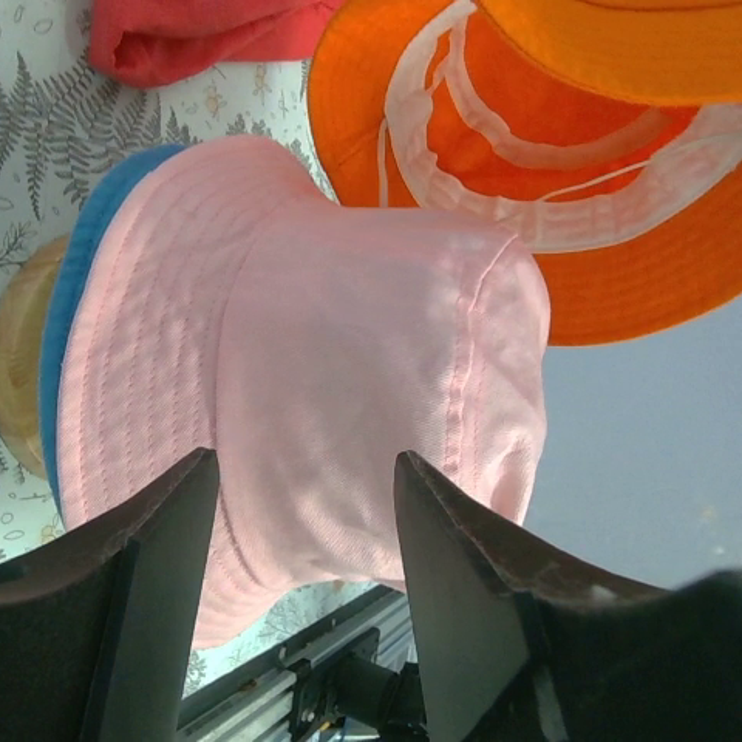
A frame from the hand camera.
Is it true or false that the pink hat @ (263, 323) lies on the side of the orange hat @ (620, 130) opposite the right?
True

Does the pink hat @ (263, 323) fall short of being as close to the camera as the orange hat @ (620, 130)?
No

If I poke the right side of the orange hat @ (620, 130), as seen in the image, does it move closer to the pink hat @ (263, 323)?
Yes

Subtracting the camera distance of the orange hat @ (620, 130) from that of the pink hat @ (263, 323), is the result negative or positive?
Negative

